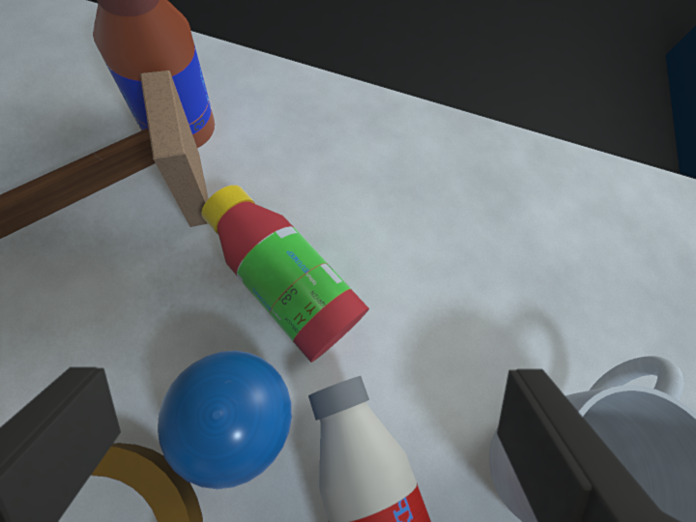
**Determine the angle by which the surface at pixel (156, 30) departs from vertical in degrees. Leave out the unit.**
30

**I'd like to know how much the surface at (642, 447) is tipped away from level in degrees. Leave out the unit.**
85

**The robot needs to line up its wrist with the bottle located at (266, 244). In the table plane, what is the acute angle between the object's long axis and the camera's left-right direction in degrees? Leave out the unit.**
47

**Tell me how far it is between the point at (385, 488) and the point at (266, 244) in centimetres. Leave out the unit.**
13

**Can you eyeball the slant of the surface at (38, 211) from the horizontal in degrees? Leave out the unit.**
90

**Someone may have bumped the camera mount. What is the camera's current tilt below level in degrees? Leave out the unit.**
67

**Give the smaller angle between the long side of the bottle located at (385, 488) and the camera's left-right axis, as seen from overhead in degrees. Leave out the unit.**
70

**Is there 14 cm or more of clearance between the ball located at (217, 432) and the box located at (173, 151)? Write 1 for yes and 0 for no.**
0

